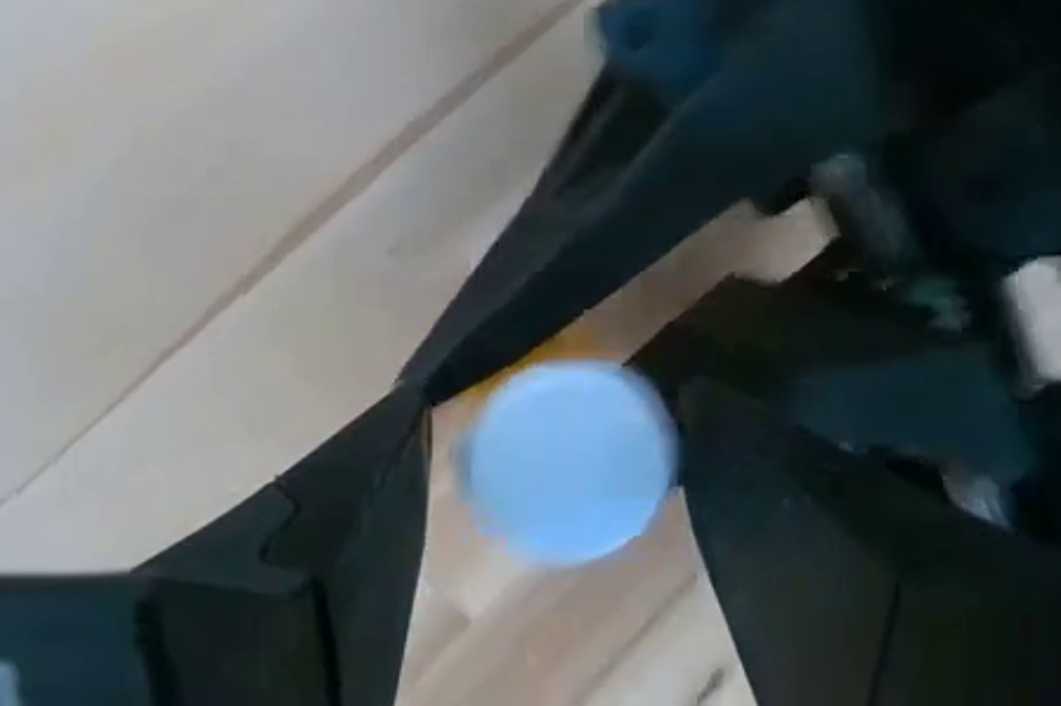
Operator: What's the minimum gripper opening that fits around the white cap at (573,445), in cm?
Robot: 2.5 cm
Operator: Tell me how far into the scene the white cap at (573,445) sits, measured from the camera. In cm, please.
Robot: 9.4 cm
